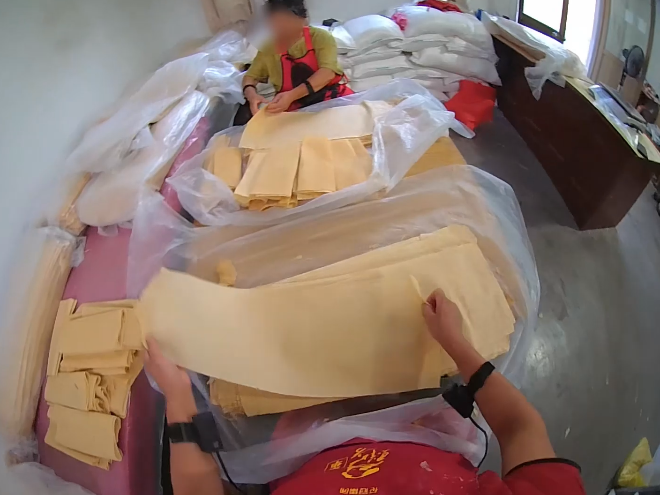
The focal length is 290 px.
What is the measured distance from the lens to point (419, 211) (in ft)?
2.70

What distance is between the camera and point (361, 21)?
5.304 feet

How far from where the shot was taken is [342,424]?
463 millimetres

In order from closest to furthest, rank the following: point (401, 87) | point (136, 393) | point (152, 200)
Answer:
point (136, 393) < point (152, 200) < point (401, 87)

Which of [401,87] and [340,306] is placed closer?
[340,306]

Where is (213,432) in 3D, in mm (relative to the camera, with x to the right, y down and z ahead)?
(-182, 302, 366)

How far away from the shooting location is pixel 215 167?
3.229 ft

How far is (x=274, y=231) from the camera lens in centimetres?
79.6

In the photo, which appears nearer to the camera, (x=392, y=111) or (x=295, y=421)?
(x=295, y=421)

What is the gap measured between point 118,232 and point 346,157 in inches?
31.42

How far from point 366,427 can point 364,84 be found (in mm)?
2097

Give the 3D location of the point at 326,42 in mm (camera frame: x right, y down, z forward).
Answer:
(7, -963, 1100)

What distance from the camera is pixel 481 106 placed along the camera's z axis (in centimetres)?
178.4

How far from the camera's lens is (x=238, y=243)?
0.79 metres

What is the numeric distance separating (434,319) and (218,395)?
1.637ft

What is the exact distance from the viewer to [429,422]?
1.553 feet

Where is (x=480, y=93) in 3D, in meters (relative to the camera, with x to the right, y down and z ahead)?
(1.254, -1.241, 1.852)

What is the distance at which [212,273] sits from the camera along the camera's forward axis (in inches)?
30.09

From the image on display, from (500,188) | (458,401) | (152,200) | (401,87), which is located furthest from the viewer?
(401,87)

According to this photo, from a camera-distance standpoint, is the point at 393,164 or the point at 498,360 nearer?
the point at 498,360

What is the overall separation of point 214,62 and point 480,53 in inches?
71.83

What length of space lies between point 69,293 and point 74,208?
0.30 meters

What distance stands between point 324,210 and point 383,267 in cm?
25.9
